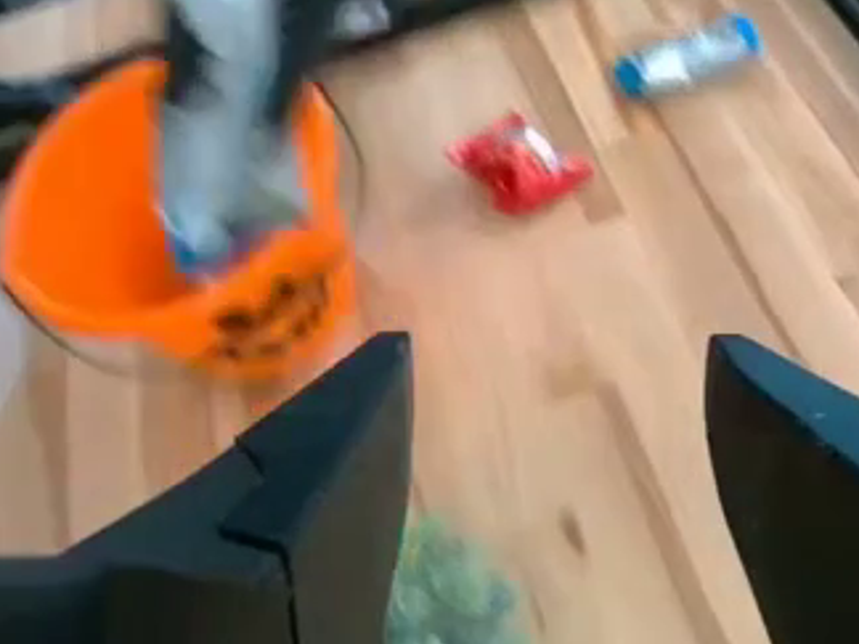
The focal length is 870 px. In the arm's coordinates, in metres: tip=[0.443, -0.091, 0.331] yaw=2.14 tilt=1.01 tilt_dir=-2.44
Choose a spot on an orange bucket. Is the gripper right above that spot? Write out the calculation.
Orange bucket: at (247, 322)
Going straight down, the gripper lands: below the picture
Error right in the picture ≈ -0.175 m
Error up in the picture ≈ 0.157 m
Picture right, in the arm's axes = (cos(yaw), sin(yaw)) = (cos(2.14), sin(2.14)) = (-0.539, 0.842)
Picture up, in the arm's axes = (-sin(yaw), cos(yaw)) = (-0.842, -0.539)
Move = error right × picture right + error up × picture up = -0.175 × (-0.539, 0.842) + 0.157 × (-0.842, -0.539) = (-0.038, -0.232) m
New position = tip + move = (0.443, -0.091) + (-0.038, -0.232) = (0.405, -0.323) m
Distance to move = √((-0.038)² + (-0.232)²) = 0.235 m
Lined up (within 0.02 m)? 0.235 ≥ 0.02, so no
